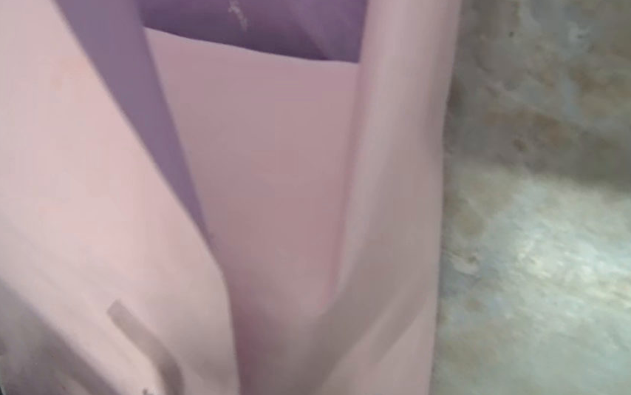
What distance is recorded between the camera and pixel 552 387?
0.464 ft

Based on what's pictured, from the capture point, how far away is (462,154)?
0.13m

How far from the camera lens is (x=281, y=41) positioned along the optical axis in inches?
5.60

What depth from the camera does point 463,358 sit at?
155 mm

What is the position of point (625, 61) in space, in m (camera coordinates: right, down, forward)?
(0.060, -0.025, 0.101)

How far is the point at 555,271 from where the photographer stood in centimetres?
12.7

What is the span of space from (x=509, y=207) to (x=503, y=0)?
0.05 m

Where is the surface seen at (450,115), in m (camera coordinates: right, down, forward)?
(0.032, -0.019, 0.125)

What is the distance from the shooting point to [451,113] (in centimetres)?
12.5

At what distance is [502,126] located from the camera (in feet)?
0.39

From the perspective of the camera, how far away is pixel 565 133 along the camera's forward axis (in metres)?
0.11

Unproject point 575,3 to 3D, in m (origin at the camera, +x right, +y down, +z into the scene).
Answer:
(0.051, -0.037, 0.101)

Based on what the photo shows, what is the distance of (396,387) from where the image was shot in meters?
0.14
